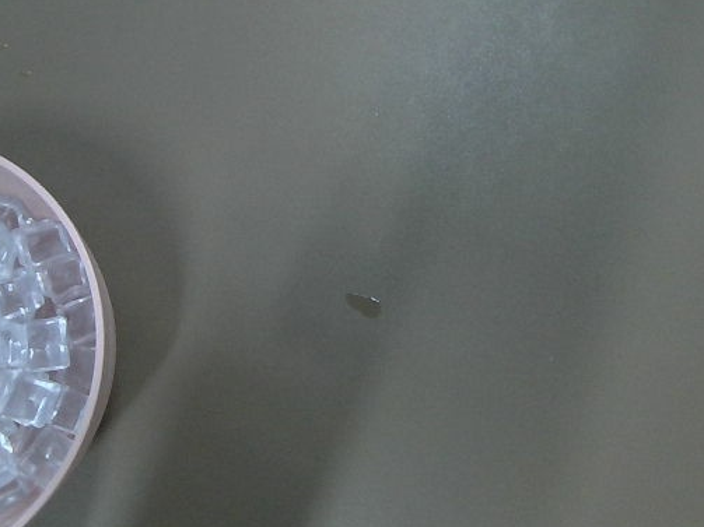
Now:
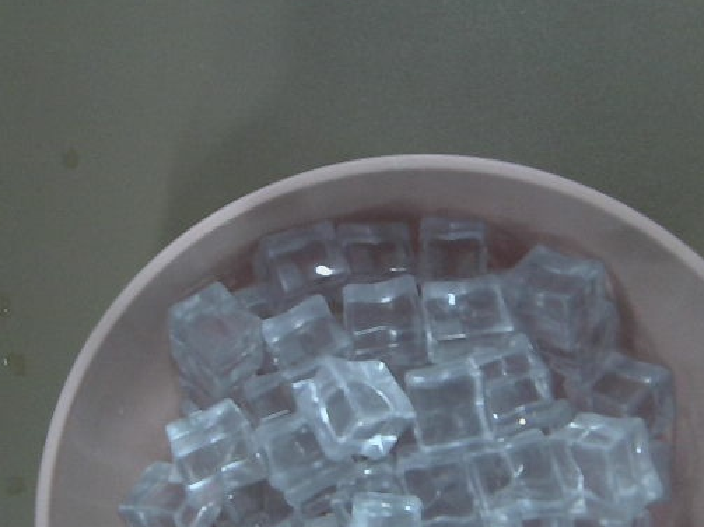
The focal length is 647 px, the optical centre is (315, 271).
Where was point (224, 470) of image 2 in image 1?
out of view
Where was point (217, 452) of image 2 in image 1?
out of view
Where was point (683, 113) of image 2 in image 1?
[211, 174]
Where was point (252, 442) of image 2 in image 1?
out of view
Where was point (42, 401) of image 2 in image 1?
out of view
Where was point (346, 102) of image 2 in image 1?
[9, 138]
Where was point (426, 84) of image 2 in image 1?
[59, 134]
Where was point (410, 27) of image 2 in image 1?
[57, 99]
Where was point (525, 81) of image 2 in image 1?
[119, 141]
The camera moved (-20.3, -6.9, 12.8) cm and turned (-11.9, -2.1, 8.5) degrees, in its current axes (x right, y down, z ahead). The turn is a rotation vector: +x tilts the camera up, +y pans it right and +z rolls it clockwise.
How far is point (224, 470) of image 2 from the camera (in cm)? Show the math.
Same point in image 1: out of view, so can't triangulate
Depth by eye: about 20.0 cm
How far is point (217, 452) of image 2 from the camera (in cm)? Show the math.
Same point in image 1: out of view, so can't triangulate
Depth by eye: about 20.0 cm
